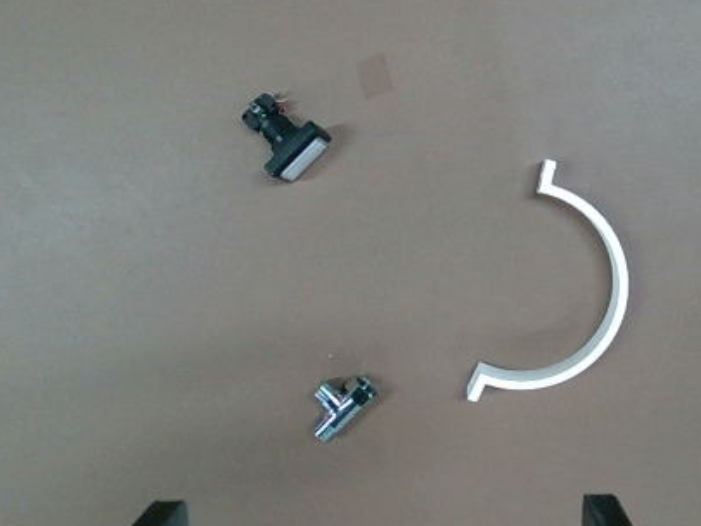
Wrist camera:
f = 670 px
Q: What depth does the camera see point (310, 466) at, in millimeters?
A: 560
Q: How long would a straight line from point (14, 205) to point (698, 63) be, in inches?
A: 21.8
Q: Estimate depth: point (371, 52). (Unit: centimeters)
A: 51.8
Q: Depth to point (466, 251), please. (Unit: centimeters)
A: 52.1
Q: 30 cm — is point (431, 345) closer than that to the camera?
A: no
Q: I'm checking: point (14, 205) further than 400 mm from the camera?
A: yes
